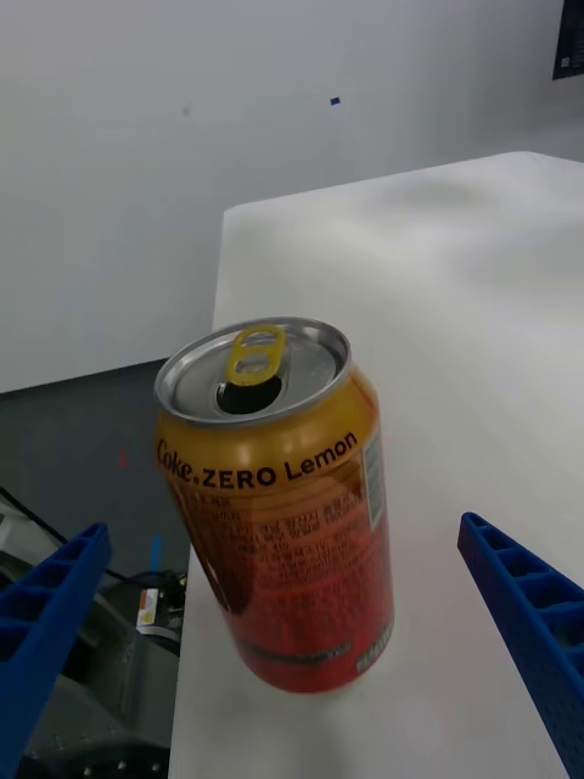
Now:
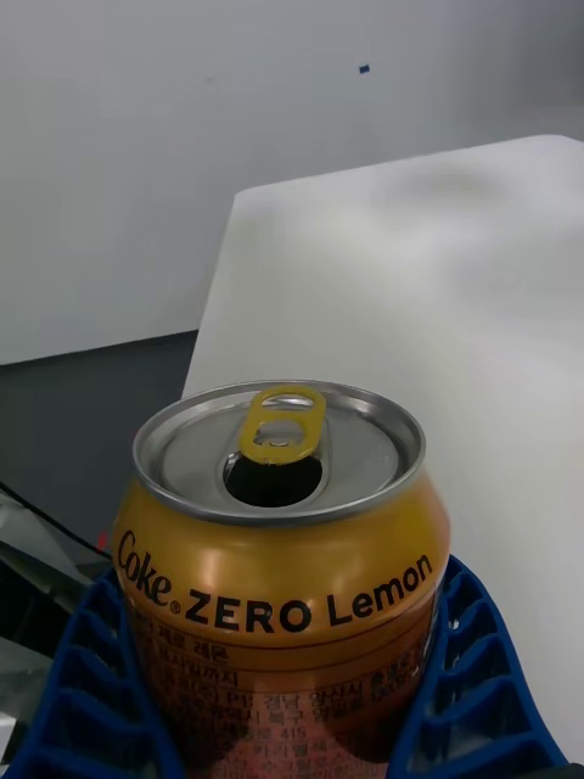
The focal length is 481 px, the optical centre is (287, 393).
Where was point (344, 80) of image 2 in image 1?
[317, 111]
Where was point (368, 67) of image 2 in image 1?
[338, 99]
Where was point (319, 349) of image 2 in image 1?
hidden
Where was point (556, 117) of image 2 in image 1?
[516, 143]
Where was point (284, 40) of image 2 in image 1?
[258, 74]
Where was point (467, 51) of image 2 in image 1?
[431, 84]
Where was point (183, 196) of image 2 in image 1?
[162, 223]
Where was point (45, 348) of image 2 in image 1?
[22, 380]
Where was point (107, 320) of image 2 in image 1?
[86, 349]
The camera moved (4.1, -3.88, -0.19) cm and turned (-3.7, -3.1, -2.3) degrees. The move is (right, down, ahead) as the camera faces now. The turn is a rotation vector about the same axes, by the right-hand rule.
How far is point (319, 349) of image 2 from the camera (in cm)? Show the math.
Match in image 1: hidden, so can't triangulate
Estimated depth ≈ 40.6 cm
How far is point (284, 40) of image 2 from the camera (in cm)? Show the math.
Match in image 1: (258, 74)
Lens distortion: too large to triangulate
Estimated depth ≈ 151.8 cm
